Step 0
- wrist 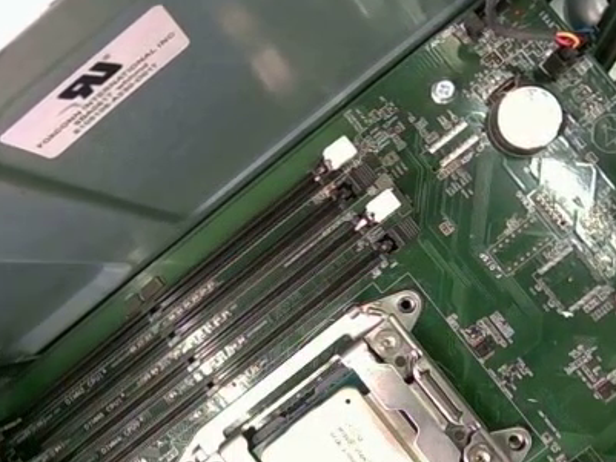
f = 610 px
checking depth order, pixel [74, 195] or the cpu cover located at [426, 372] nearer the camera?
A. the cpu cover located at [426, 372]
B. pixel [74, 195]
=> B
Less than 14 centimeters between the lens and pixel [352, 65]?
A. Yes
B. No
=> B
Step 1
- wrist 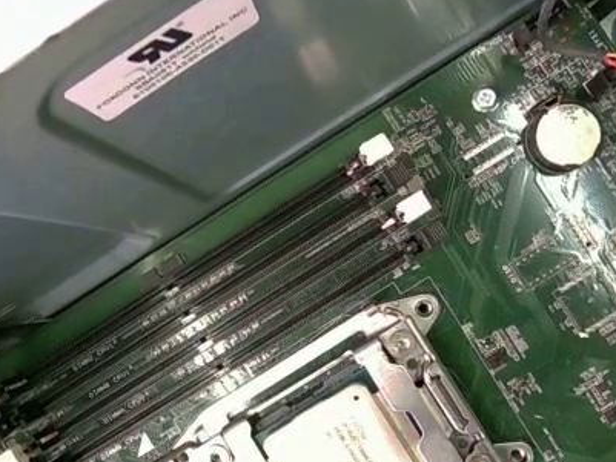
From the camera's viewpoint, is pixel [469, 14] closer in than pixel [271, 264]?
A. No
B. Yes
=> B
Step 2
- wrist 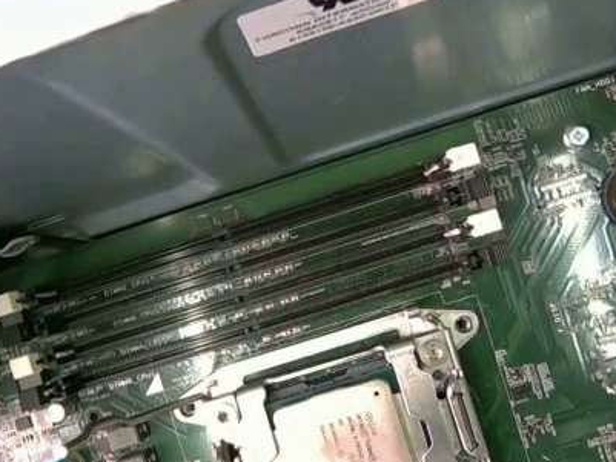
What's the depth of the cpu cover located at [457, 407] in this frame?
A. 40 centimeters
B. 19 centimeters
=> B
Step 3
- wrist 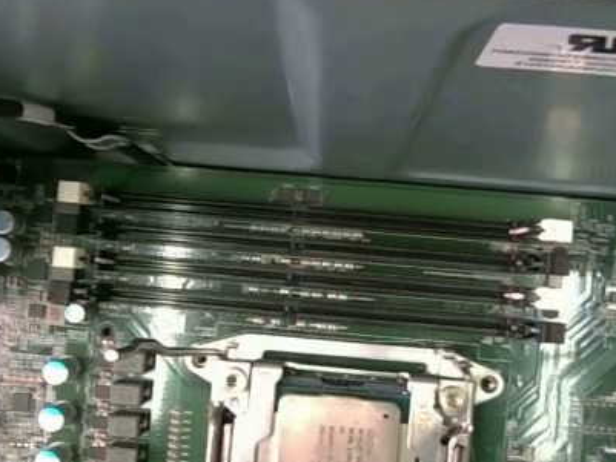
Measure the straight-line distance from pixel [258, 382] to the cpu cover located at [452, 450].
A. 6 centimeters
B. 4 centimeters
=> A
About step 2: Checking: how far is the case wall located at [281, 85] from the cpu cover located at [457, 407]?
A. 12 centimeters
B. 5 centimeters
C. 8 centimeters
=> A
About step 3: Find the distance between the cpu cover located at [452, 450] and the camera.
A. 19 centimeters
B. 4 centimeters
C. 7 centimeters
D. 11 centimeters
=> A
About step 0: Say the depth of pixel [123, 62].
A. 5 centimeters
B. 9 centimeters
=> B
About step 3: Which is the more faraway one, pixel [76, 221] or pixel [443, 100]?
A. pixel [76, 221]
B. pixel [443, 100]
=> A
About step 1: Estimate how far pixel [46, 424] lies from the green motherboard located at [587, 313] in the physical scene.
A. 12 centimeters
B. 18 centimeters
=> B
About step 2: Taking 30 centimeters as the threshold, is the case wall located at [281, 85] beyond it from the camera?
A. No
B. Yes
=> A
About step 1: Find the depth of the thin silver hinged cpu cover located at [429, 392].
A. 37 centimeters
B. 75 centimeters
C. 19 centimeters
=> C
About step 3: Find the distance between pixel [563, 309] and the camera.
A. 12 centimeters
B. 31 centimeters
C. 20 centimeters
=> C
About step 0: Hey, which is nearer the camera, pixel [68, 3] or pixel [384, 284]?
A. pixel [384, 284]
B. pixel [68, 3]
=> B
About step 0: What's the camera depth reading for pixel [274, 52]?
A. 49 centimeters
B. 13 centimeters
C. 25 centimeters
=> B
